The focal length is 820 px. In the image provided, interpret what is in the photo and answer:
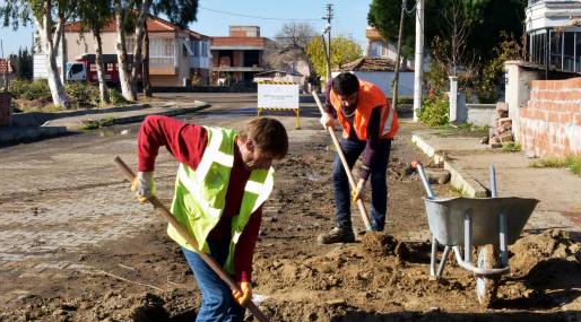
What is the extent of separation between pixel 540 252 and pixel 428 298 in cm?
129

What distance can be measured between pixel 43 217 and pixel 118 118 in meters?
19.6

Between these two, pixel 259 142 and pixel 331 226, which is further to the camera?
pixel 331 226

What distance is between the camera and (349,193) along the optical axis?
7.60 meters

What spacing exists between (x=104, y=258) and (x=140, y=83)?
2225 inches

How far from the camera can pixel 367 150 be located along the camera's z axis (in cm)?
727

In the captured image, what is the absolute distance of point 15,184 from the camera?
11.7 m

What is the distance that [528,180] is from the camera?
10773 millimetres

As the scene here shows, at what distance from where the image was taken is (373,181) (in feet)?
24.5

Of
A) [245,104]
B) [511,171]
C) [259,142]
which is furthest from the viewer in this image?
[245,104]

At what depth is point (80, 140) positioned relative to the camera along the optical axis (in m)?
20.2

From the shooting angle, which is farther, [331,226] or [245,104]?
[245,104]

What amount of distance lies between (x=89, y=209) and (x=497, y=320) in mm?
5834

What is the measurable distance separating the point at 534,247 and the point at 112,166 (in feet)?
30.4

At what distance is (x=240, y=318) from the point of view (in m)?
4.32

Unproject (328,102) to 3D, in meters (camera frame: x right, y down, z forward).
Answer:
(0.36, -0.56, 7.76)

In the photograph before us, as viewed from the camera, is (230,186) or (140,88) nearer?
(230,186)

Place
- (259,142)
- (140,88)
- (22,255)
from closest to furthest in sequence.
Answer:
(259,142) < (22,255) < (140,88)

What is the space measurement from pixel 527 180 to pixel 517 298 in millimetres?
5634

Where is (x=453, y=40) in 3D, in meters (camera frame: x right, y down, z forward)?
(5.93, -4.39, 29.41)

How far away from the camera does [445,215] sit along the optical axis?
499 centimetres

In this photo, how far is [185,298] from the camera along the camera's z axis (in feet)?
18.6

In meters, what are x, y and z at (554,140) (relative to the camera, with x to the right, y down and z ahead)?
(4.17, -0.32, 12.77)
